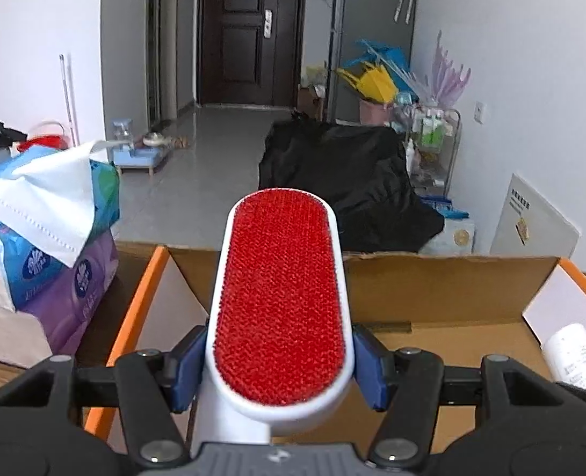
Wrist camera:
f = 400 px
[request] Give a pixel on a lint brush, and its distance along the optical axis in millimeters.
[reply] [279, 301], 147 mm
